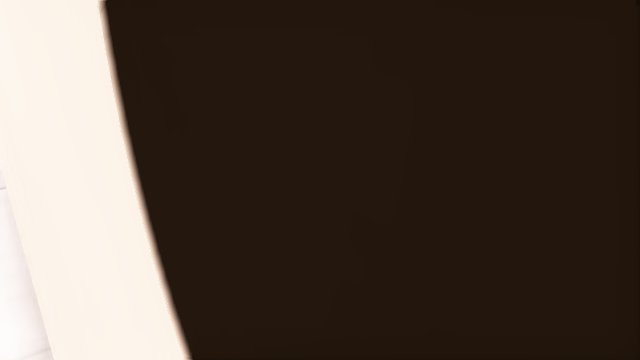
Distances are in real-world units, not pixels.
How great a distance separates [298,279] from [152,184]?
5.47 inches

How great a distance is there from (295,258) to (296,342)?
3.1cm

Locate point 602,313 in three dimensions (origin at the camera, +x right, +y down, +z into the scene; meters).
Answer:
(0.041, 0.019, 0.063)

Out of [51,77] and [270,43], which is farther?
[270,43]

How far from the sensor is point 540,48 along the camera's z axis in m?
0.06

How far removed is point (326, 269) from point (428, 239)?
0.04m

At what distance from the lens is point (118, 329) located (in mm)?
31

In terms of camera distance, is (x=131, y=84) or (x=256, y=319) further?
(x=131, y=84)

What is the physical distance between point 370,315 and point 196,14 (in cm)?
11.3

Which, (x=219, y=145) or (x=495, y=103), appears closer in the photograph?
(x=495, y=103)

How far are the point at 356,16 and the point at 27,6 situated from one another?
0.07m

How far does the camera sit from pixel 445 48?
0.246 ft

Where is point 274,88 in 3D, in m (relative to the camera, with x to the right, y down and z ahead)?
(-0.012, -0.025, 0.121)

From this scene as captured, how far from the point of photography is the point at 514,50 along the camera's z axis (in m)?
0.07

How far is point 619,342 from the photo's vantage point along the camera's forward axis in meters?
0.06

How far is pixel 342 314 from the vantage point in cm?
11.8

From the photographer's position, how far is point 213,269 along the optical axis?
0.626 feet

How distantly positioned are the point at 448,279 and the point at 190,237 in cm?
14.9

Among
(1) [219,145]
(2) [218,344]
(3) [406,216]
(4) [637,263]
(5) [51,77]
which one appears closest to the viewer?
(5) [51,77]

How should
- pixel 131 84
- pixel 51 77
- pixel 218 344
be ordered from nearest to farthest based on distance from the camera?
pixel 51 77
pixel 218 344
pixel 131 84

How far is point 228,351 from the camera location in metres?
0.20

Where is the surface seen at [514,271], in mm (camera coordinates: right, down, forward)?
(32, 15, 73)

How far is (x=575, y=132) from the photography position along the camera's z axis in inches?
2.41
